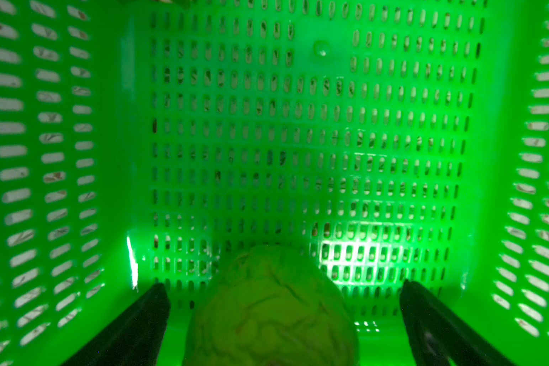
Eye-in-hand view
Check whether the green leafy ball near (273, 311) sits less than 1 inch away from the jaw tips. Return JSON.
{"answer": true}
